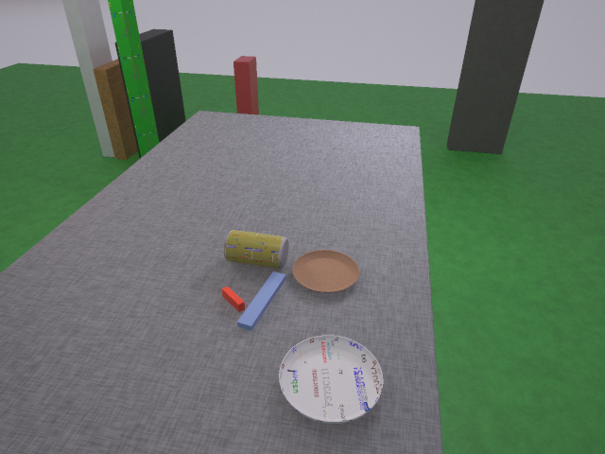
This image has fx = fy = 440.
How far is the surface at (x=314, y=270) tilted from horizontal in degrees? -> 0°
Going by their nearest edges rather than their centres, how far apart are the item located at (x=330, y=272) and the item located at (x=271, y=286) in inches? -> 0.6in
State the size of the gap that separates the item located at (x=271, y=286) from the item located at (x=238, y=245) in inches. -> 0.4in
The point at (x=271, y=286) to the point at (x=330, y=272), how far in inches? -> 5.0in
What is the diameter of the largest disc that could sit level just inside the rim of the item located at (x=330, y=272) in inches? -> 5.2in
